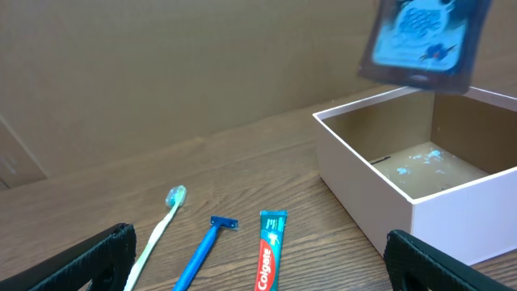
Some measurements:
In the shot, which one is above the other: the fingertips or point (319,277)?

The fingertips appear above point (319,277) in the shot.

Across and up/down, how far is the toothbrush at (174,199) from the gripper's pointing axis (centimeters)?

Aligning the claw with the toothbrush at (174,199) in the gripper's own frame takes 13.3 centimeters to the left and 18.2 centimeters down.

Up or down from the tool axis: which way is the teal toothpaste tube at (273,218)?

In the gripper's frame, the vertical direction toward the teal toothpaste tube at (273,218) is down.

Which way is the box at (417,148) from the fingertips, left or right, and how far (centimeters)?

My estimate is 24.2 centimeters to the right.

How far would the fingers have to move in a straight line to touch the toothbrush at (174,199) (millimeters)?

The fingertips are 344 millimeters from the toothbrush at (174,199).

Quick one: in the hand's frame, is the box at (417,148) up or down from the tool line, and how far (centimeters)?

The up/down offset of the box at (417,148) from the tool axis, in gripper coordinates, is 10.6 centimeters down.

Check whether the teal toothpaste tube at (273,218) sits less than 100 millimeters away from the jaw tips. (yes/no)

No.

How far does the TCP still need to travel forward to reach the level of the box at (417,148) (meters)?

0.288 meters ahead.

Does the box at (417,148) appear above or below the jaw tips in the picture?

The box at (417,148) appears above the jaw tips in the picture.

